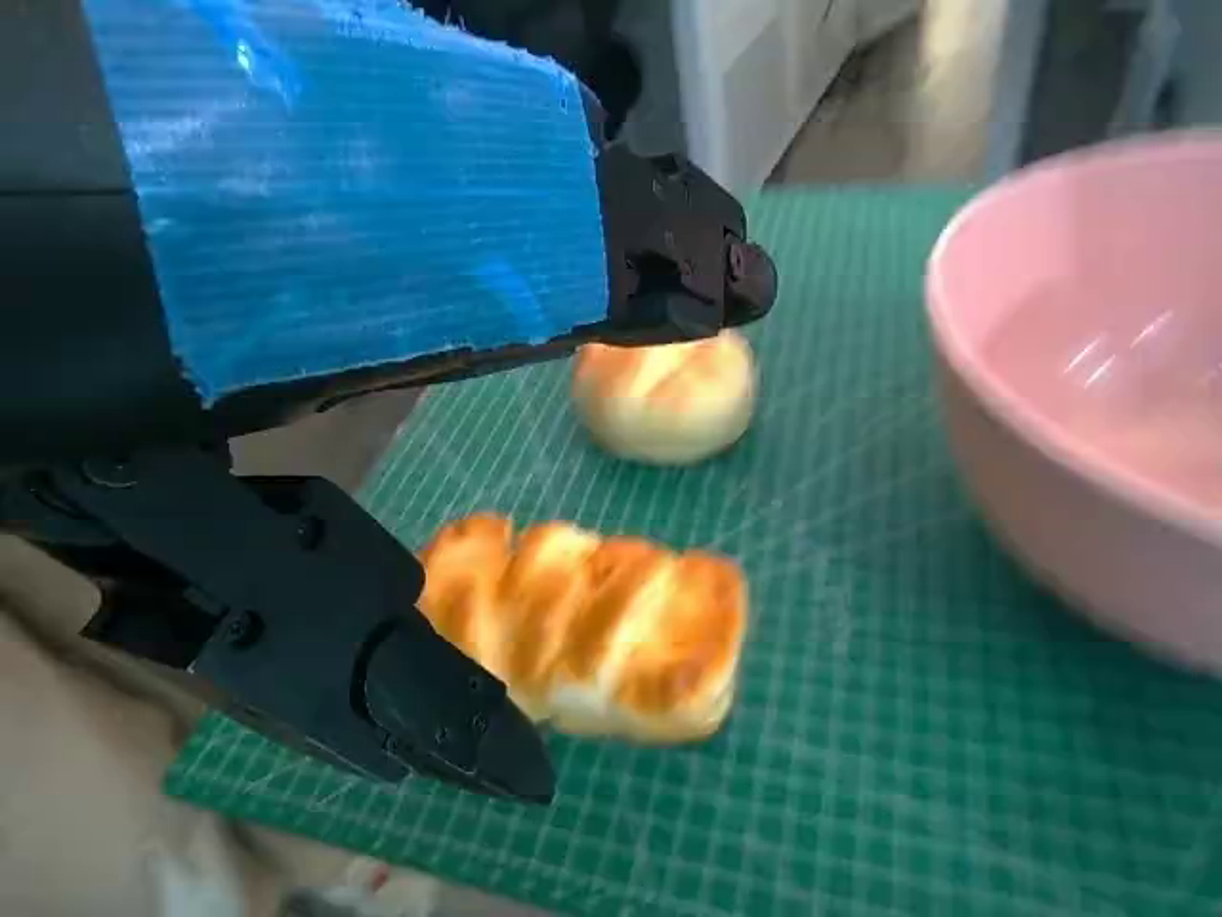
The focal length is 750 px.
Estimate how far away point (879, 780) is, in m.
0.21
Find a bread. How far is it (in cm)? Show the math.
Position in the image: (613, 635)
Opposite edges: (558, 729), (593, 533)
Apparent size = sqrt((593 - 558)^2 + (729 - 533)^2) = 199 px
True size ≈ 6.2 cm
Depth = focal length * true size / apparent size = 750 * 6.2 / 199 = 23.4 cm
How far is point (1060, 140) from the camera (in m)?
1.11
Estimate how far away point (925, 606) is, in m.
0.25
